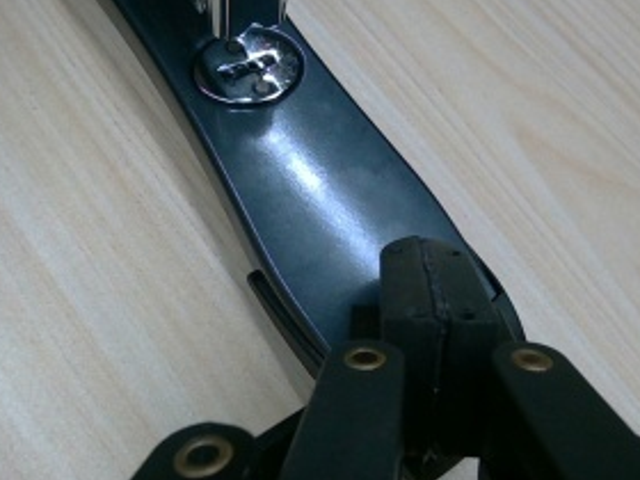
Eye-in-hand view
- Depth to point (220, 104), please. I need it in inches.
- 4.9 in from the camera.
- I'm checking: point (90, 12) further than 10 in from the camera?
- no
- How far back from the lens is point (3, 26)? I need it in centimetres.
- 14.1 cm.
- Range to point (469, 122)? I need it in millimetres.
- I'd say 155 mm.
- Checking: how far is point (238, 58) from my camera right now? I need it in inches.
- 5.1 in from the camera.
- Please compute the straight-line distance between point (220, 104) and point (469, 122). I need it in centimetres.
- 7.8 cm or so.
